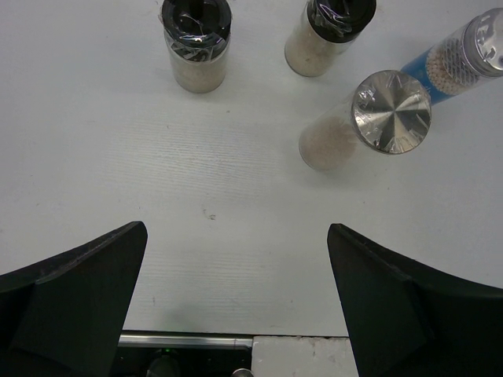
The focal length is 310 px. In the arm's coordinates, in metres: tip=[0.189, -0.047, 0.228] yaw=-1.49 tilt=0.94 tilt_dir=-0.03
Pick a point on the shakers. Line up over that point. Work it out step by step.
Shakers: at (196, 39)
Where the gripper would land: (215, 216)
Error right in the image ≈ -0.024 m
Error up in the image ≈ 0.152 m
Image right, in the arm's axes = (cos(yaw), sin(yaw)) = (cos(-1.49), sin(-1.49)) = (0.081, -0.997)
Image up, in the arm's axes = (-sin(yaw), cos(yaw)) = (0.997, 0.081)
Move = error right * image right + error up * image up = -0.024 * (0.081, -0.997) + 0.152 * (0.997, 0.081) = (0.150, 0.036) m
Goal = tip + move = (0.189, -0.047) + (0.150, 0.036) = (0.339, -0.011) m
Length of the move = sqrt(0.150^2 + 0.036^2) = 0.154 m
Lined up already (within 0.02 m)? 0.154 >= 0.02, so no
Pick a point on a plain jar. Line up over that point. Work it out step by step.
Plain jar: at (389, 111)
Where the gripper would land: (215, 216)
Error right in the image ≈ 0.126 m
Error up in the image ≈ 0.085 m
Image right, in the arm's axes = (cos(yaw), sin(yaw)) = (cos(-1.49), sin(-1.49)) = (0.081, -0.997)
Image up, in the arm's axes = (-sin(yaw), cos(yaw)) = (0.997, 0.081)
Move = error right * image right + error up * image up = 0.126 * (0.081, -0.997) + 0.085 * (0.997, 0.081) = (0.095, -0.119) m
Goal = tip + move = (0.189, -0.047) + (0.095, -0.119) = (0.284, -0.166) m
Length of the move = sqrt(0.095^2 + (-0.119)^2) = 0.152 m
Lined up already (within 0.02 m)? 0.152 >= 0.02, so no
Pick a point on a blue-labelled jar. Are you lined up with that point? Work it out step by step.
Blue-labelled jar: at (464, 55)
Where the gripper would land: (215, 216)
Error right in the image ≈ 0.214 m
Error up in the image ≈ 0.147 m
Image right, in the arm's axes = (cos(yaw), sin(yaw)) = (cos(-1.49), sin(-1.49)) = (0.081, -0.997)
Image up, in the arm's axes = (-sin(yaw), cos(yaw)) = (0.997, 0.081)
Move = error right * image right + error up * image up = 0.214 * (0.081, -0.997) + 0.147 * (0.997, 0.081) = (0.164, -0.201) m
Goal = tip + move = (0.189, -0.047) + (0.164, -0.201) = (0.353, -0.248) m
Length of the move = sqrt(0.164^2 + (-0.201)^2) = 0.259 m
Lined up (within 0.02 m)? 0.259 >= 0.02, so no
